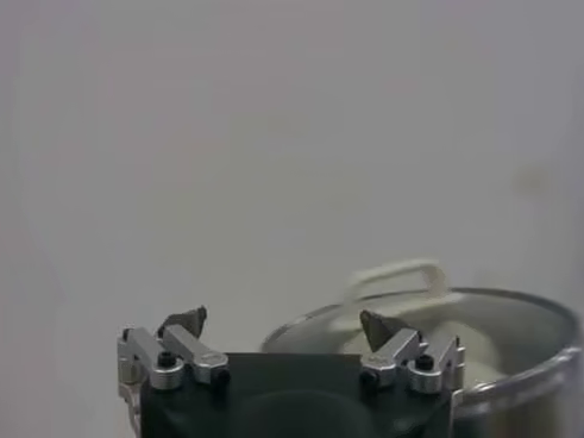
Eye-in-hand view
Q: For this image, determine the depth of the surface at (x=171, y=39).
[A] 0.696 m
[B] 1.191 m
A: [A] 0.696 m
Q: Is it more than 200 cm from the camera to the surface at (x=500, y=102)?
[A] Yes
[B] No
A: [B] No
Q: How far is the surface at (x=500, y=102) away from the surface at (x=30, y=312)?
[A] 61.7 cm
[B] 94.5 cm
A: [B] 94.5 cm
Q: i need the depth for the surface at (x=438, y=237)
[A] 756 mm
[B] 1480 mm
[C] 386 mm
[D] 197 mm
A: [A] 756 mm
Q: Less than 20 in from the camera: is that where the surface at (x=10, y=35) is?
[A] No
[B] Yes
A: [A] No
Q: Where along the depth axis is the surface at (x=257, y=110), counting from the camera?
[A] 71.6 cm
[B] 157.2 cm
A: [A] 71.6 cm
